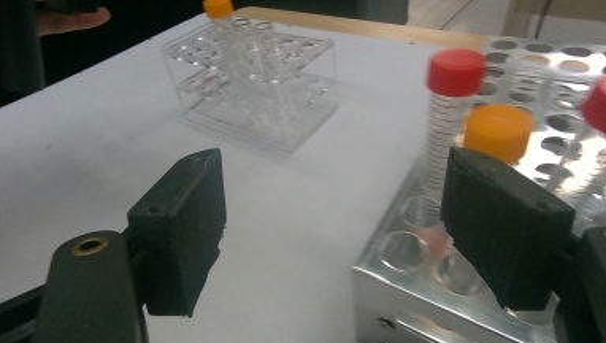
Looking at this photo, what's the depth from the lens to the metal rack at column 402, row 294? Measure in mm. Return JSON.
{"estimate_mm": 133}
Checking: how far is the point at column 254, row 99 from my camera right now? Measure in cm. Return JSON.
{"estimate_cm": 30.9}
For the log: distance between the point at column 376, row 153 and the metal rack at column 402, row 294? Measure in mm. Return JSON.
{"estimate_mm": 181}
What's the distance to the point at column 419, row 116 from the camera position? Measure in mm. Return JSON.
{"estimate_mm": 331}
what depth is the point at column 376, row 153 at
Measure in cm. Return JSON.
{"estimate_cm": 30.0}
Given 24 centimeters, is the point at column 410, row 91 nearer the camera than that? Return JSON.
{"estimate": false}
